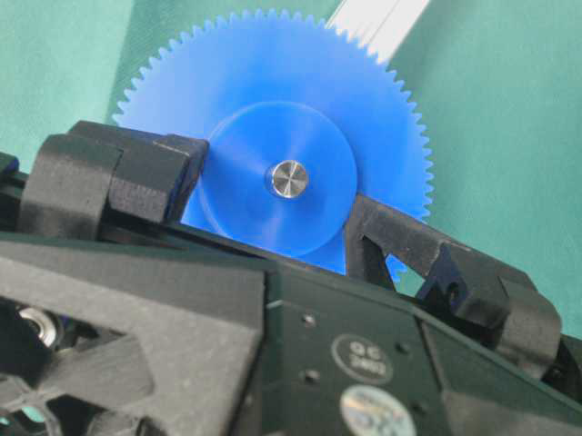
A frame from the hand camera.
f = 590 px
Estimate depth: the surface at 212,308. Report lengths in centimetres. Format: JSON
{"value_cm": 9.3}
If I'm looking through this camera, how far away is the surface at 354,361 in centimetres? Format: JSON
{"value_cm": 8.8}
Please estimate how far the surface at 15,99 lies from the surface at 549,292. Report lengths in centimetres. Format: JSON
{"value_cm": 25.0}
